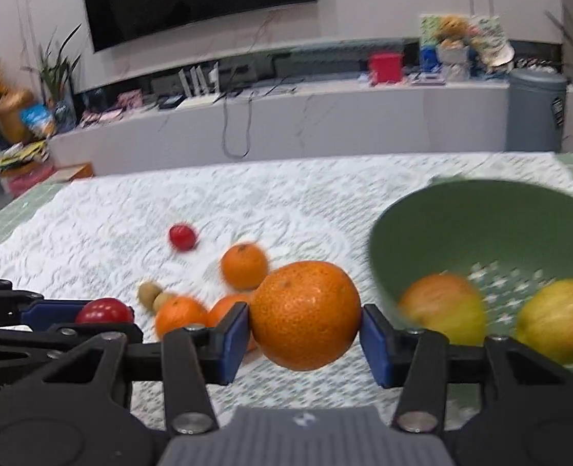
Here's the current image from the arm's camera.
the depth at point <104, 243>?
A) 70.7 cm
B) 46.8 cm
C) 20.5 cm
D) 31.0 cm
B
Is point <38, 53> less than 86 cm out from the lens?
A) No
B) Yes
A
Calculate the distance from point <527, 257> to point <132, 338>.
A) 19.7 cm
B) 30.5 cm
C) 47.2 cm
B
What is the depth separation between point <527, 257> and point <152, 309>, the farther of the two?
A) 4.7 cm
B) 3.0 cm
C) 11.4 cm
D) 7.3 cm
A
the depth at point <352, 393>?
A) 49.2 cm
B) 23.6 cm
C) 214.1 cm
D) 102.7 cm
B
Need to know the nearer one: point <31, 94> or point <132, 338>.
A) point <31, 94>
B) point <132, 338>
B
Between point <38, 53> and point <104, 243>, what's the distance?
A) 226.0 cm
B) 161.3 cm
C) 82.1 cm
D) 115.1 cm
A
